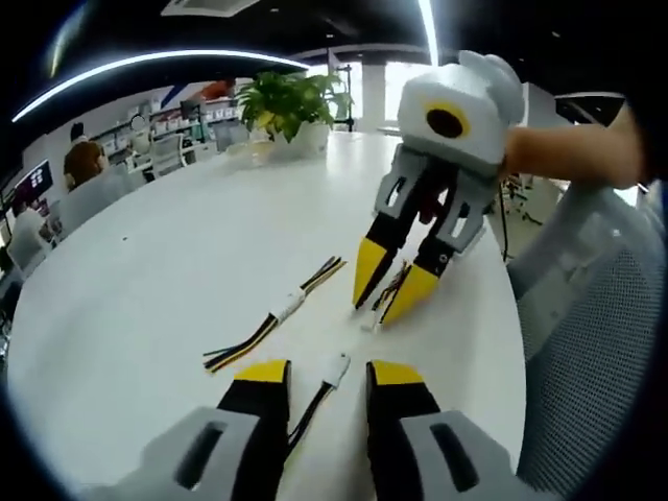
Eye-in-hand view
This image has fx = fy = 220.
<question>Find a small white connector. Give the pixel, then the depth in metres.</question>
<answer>(335, 366), 0.134 metres</answer>
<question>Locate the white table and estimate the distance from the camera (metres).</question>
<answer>(156, 261), 0.226 metres</answer>
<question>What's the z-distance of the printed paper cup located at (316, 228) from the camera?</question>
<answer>The camera can't see the printed paper cup from here.</answer>
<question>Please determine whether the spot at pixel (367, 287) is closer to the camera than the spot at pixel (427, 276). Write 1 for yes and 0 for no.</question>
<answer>0</answer>
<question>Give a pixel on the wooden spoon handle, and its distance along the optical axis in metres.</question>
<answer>I can't find the wooden spoon handle in this picture.</answer>
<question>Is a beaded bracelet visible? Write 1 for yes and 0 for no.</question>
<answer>0</answer>
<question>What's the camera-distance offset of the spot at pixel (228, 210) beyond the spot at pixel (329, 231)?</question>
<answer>0.067 metres.</answer>
